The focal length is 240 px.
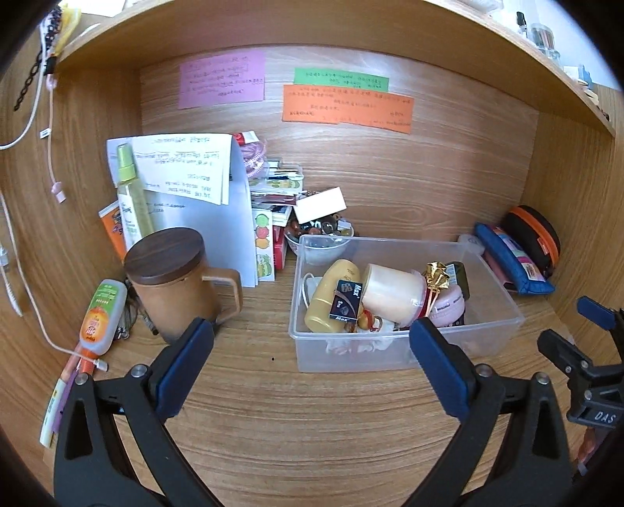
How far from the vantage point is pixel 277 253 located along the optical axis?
1.088ft

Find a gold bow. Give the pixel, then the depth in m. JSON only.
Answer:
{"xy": [436, 275], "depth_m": 0.240}

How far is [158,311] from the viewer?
0.635ft

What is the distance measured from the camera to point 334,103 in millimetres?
314

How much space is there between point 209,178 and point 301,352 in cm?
18.4

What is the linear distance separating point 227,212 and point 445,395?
0.280 metres

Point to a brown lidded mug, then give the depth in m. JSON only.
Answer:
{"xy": [171, 284], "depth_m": 0.183}

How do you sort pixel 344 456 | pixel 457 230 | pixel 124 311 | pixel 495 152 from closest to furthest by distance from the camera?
pixel 344 456 → pixel 124 311 → pixel 495 152 → pixel 457 230

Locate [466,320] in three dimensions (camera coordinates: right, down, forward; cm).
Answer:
(21.9, 9.6, 27.8)

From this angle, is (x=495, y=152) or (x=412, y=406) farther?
(x=495, y=152)

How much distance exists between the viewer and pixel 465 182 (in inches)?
14.91

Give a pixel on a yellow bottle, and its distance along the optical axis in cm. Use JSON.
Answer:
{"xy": [325, 302], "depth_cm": 23.6}

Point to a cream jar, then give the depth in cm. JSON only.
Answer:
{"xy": [392, 294], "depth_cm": 23.7}

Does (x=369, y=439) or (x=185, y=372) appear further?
(x=369, y=439)

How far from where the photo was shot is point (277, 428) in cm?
17.3

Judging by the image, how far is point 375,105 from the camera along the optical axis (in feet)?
1.028

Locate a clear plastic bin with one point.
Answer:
[503, 312]

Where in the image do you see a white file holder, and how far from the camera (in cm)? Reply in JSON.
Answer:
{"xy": [218, 218], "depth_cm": 28.2}

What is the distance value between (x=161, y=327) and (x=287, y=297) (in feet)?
0.558

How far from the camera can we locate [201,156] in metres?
0.200

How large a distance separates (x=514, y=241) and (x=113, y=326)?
0.669 m

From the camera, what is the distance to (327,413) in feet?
0.617

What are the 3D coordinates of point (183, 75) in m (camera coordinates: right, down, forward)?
(-0.208, -0.288, 0.267)
